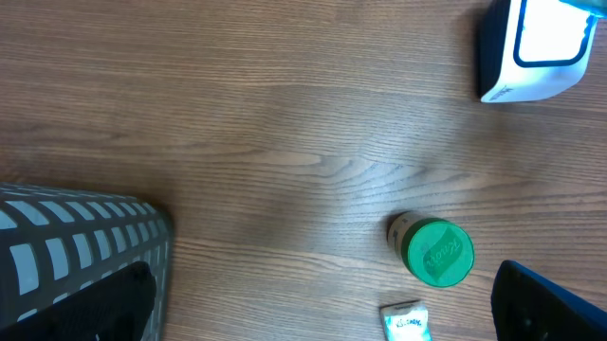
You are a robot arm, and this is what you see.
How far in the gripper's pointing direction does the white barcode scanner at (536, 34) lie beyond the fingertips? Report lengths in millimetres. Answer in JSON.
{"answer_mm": 269}

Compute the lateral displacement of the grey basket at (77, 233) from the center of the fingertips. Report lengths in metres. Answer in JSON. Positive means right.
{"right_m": -0.149}

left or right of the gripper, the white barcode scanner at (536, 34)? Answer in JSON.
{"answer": "right"}

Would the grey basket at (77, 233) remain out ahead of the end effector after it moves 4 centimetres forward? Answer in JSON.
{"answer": true}

